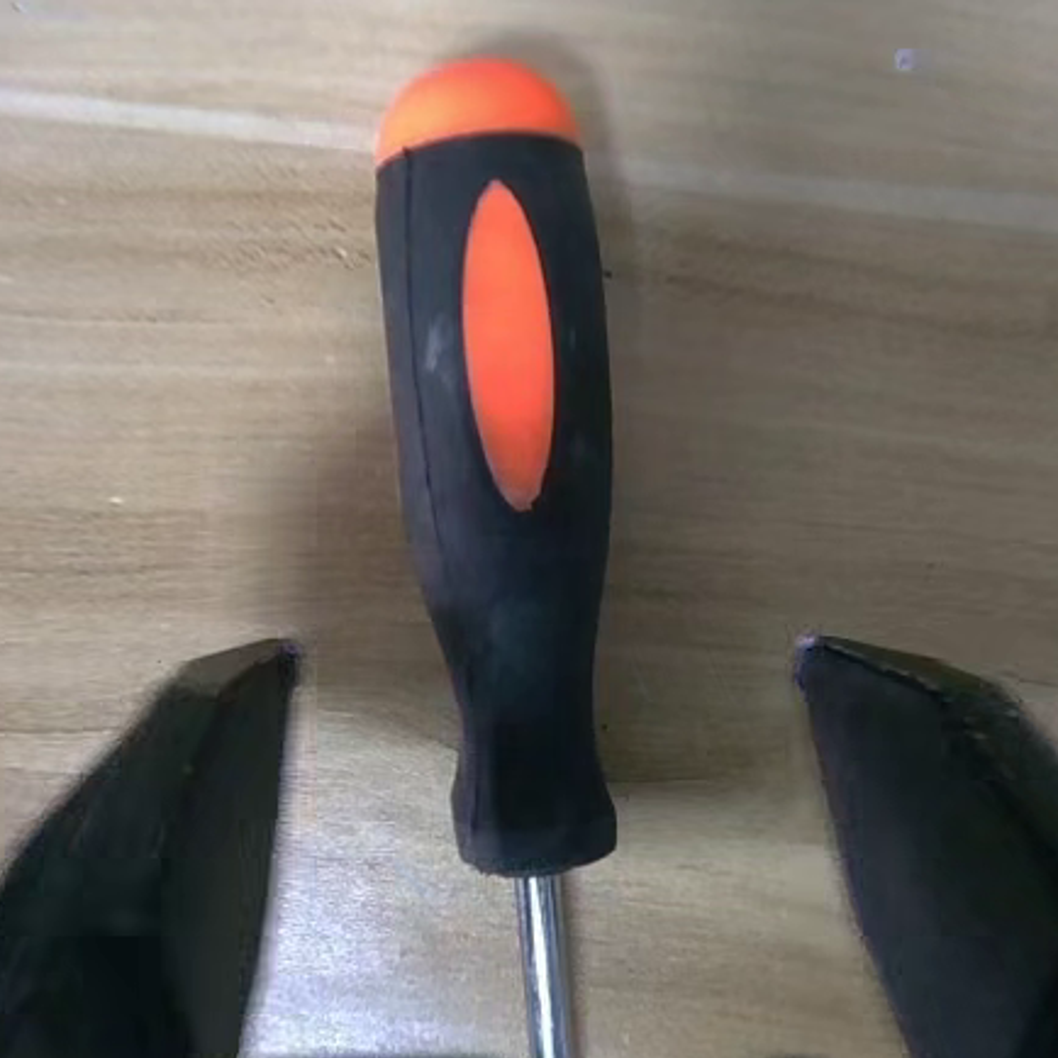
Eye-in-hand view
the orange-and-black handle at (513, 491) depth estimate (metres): 0.103
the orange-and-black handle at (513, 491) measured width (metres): 0.023
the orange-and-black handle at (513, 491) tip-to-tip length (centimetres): 9.0
